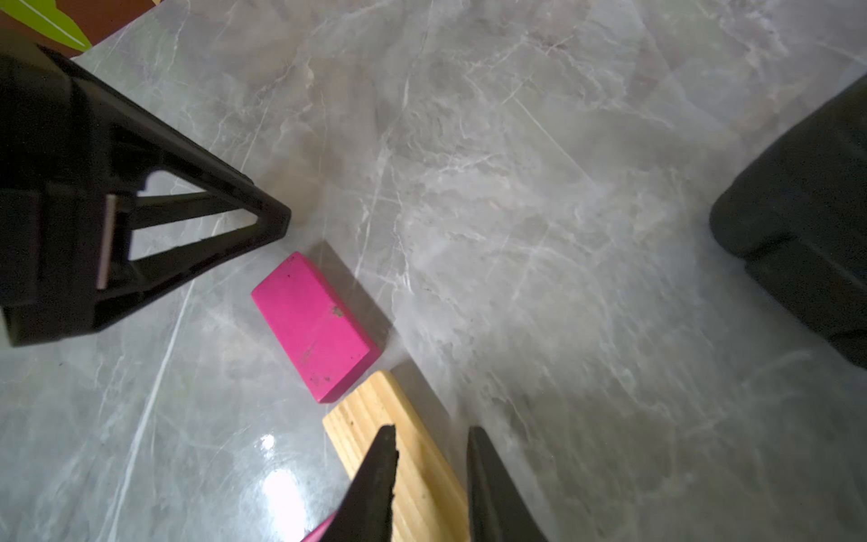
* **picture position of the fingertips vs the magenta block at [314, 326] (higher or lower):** lower
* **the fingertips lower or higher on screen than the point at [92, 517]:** higher
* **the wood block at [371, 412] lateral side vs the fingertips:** left
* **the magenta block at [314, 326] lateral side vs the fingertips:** left
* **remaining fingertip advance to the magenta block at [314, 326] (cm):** 4.3
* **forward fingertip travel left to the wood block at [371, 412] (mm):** 18
